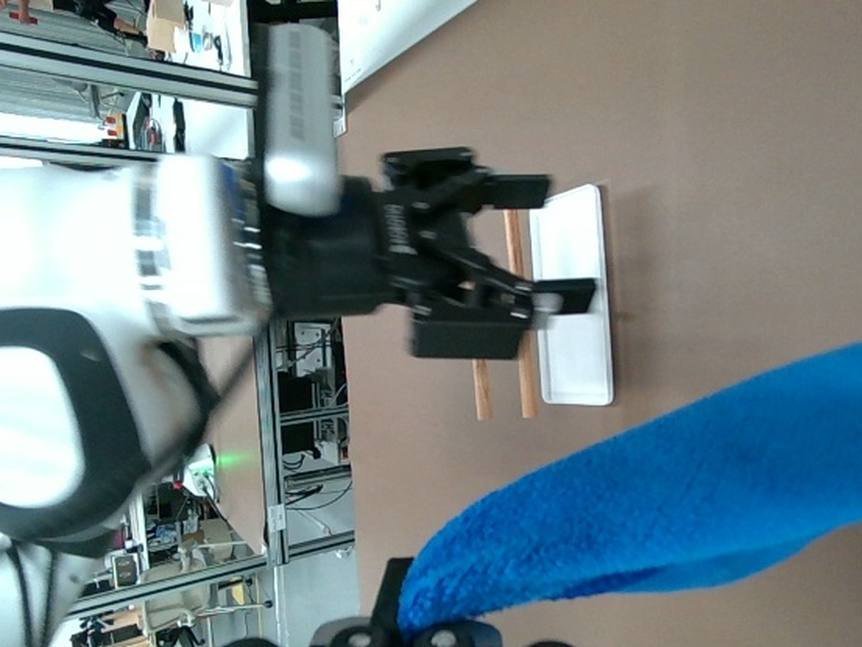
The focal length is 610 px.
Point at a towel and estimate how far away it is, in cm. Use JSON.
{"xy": [711, 491], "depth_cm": 12.5}
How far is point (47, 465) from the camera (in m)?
0.26
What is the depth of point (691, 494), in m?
0.12
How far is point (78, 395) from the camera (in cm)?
25.7
